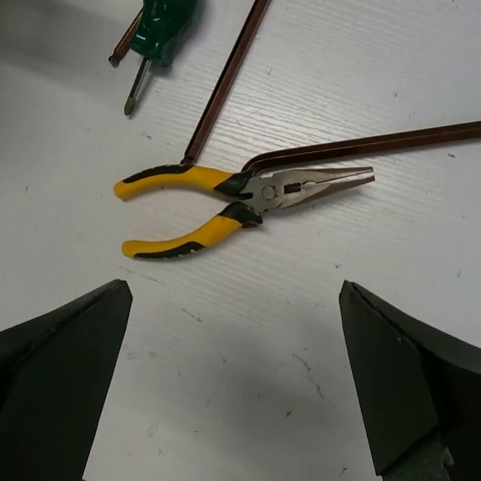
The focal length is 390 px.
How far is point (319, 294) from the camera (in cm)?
25.6
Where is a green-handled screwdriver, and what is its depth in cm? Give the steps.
Pixel: (166, 19)
Opposite edges: (130, 46), (171, 61)
Span in pixels = sqrt((171 - 130)^2 + (61 - 46)^2) = 44 px
Actual span ≈ 2.7 cm
Depth = focal length * actual span / span in pixels = 390 * 2.7 / 44 = 23.9 cm
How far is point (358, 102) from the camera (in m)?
0.25
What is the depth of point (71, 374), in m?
0.10
